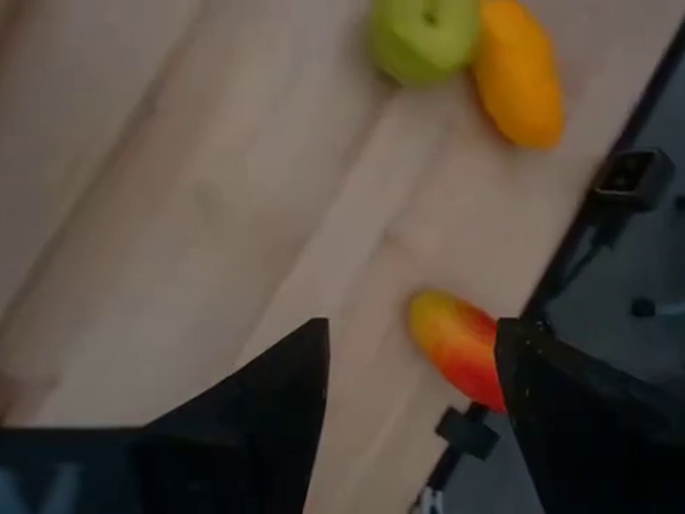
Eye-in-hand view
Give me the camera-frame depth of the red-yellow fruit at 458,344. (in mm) Around 326 millimeters.
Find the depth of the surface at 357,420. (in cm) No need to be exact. Around 37 centimeters.
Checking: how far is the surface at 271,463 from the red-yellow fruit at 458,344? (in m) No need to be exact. Looks like 0.28 meters.
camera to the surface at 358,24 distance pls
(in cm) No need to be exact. 33 centimeters, roughly.
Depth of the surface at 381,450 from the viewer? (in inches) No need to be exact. Estimated at 15 inches.
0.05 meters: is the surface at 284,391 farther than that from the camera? Yes.
